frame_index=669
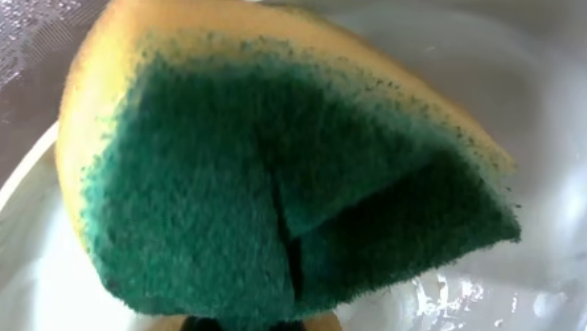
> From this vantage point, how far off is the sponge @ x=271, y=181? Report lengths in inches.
2.8 inches.
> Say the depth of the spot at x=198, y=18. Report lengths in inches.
2.6 inches.
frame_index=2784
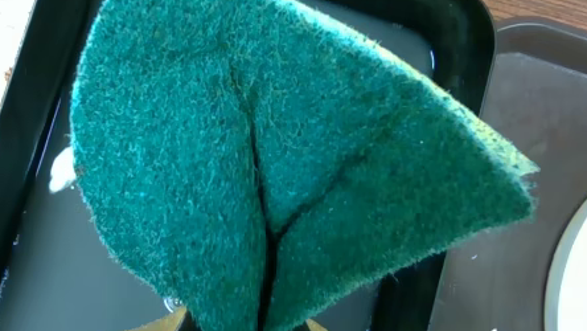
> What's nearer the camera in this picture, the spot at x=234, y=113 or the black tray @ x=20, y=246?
The spot at x=234, y=113.
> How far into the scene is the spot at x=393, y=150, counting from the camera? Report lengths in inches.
2.6 inches.
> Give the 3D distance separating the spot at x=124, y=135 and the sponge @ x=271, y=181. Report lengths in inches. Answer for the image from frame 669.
1.0 inches.
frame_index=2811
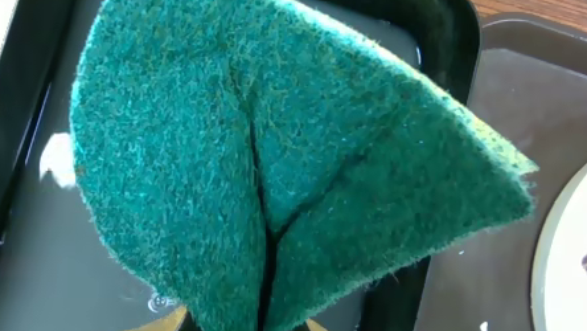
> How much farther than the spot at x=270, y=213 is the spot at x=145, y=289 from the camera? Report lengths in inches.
4.8 inches.
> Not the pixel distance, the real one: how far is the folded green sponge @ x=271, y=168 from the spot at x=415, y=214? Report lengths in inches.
0.9 inches.
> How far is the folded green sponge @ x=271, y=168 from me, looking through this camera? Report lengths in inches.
2.7 inches.
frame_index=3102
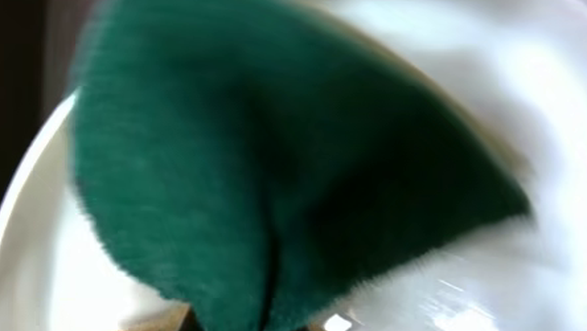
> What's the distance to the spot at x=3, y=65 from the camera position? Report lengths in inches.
3.5 inches.
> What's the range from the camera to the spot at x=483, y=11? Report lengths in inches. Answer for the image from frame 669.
3.8 inches.
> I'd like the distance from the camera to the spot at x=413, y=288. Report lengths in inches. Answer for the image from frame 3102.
5.4 inches.
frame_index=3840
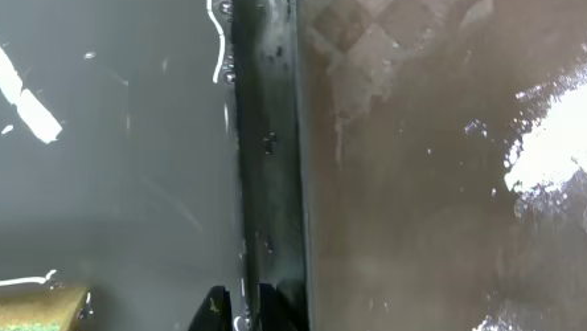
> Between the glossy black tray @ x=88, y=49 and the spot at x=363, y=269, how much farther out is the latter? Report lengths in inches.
1.1 inches.
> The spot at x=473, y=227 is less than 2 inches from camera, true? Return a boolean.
False
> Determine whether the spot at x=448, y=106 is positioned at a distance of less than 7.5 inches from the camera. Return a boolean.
True
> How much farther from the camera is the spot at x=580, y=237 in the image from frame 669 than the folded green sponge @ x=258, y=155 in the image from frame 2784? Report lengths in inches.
2.4 inches.
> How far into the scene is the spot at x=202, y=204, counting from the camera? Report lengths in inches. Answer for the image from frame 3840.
4.3 inches.
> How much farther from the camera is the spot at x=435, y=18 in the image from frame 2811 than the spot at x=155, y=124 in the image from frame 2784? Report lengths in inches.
5.4 inches.
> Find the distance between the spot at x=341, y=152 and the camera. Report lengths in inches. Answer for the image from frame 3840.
4.6 inches.
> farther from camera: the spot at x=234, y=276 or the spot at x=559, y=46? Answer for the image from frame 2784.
The spot at x=559, y=46.
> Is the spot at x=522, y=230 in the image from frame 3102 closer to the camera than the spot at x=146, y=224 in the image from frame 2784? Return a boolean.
False
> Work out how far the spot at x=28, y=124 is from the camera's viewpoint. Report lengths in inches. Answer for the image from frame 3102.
3.7 inches.
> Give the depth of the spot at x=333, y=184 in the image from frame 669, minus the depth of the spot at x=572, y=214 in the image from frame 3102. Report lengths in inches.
-2.8 inches.
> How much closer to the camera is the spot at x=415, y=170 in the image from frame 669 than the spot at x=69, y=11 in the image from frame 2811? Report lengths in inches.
4.4 inches.
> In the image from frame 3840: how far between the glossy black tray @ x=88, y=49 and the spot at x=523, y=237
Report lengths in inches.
5.2 inches.
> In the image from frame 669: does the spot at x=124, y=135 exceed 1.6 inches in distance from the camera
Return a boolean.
True
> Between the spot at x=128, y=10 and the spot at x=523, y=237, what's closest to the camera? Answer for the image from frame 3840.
The spot at x=128, y=10.
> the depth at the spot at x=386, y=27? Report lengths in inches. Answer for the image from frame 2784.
8.6 inches.
